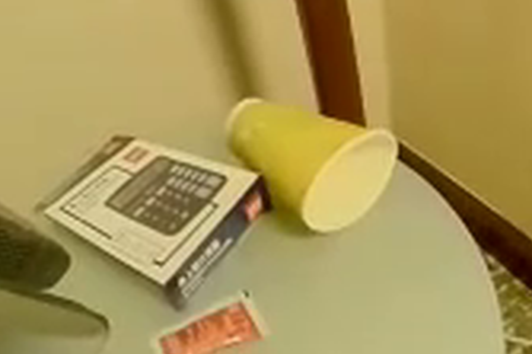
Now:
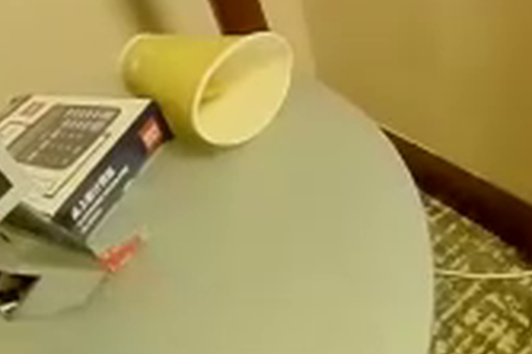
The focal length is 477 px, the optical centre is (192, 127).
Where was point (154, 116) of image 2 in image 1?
[259, 190]
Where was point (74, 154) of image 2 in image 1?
[182, 220]
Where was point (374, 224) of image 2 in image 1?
[456, 337]
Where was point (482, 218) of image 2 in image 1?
out of view
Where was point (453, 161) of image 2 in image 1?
[517, 225]
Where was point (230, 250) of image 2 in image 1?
[325, 339]
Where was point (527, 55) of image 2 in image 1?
out of view
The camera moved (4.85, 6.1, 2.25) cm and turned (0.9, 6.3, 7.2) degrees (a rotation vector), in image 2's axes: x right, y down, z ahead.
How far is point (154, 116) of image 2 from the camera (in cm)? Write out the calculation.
Match in image 1: (259, 190)
Lens distortion: small
Corrected for the turn = (259, 190) rotated by (-0.9, -6.3, -7.2) degrees = (214, 191)
Disparity in y = 191 − 116 = 75 px
Pixels from centre = 191 − 127 = 64 px
Depth = (focal length × move down − pixels from centre × move ahead) / disparity = (477 × 6.1 − 64 × 2.25) / 75 = (2909.7 − 144) / 75 = 2765.7 / 75 = 36.9 cm
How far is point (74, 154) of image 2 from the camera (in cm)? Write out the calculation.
Match in image 1: (182, 220)
Lens distortion: small
Corrected for the turn = (182, 220) rotated by (-0.9, -6.3, -7.2) degrees = (142, 232)
Disparity in y = 232 − 154 = 78 px
Pixels from centre = 232 − 127 = 105 px
Depth = (focal length × move down − pixels from centre × move ahead) / disparity = (477 × 6.1 − 105 × 2.25) / 78 = (2909.7 − 236.25) / 78 = 2673.45 / 78 = 34.3 cm
